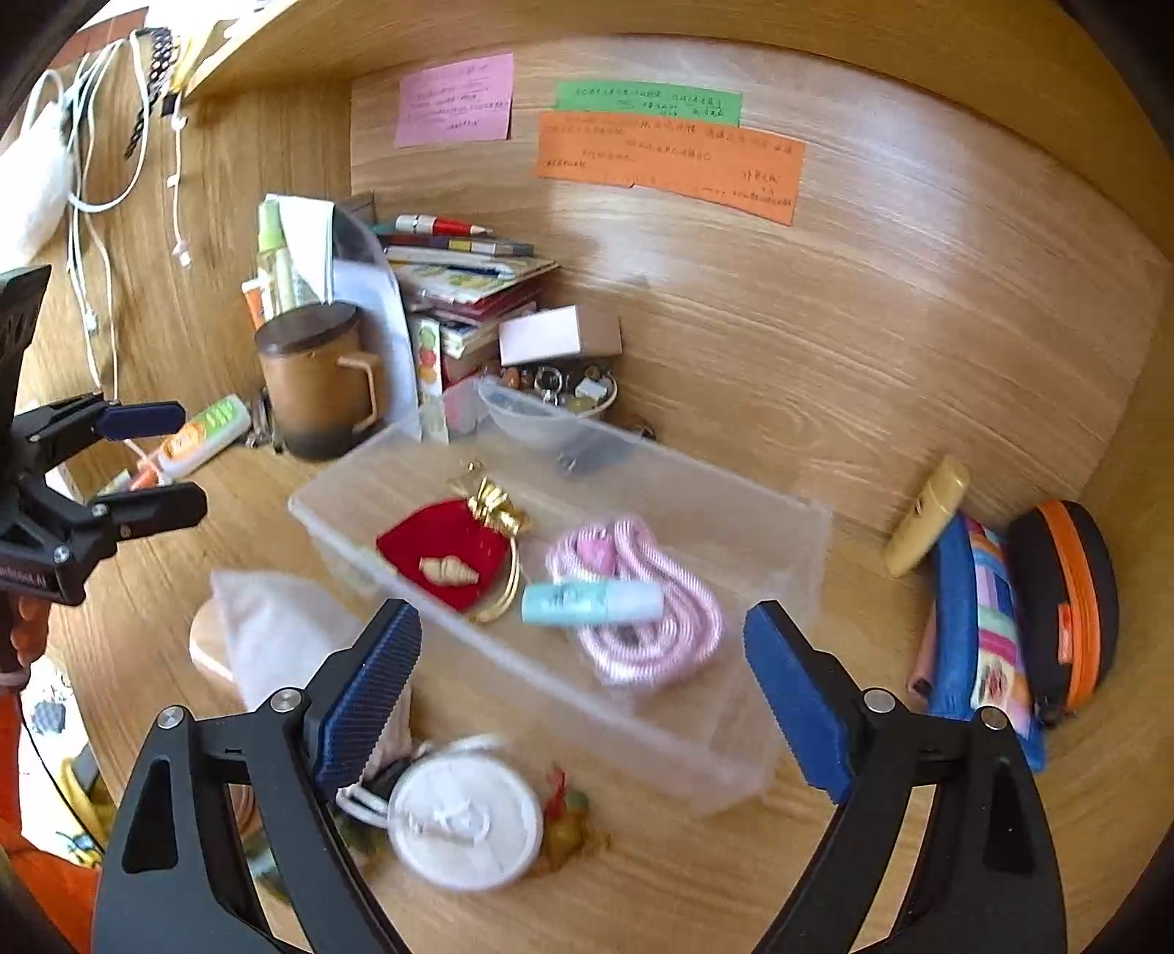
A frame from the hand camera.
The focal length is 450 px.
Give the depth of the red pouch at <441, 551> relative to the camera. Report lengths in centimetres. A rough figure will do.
26 centimetres
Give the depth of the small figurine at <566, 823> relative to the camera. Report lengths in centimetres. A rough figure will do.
16 centimetres
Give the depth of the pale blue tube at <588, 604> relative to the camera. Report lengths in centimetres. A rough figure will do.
22 centimetres
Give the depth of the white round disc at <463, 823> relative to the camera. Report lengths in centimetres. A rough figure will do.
14 centimetres
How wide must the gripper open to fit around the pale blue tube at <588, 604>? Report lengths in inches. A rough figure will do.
1 inch
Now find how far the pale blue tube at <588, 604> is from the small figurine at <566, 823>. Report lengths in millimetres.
109 millimetres
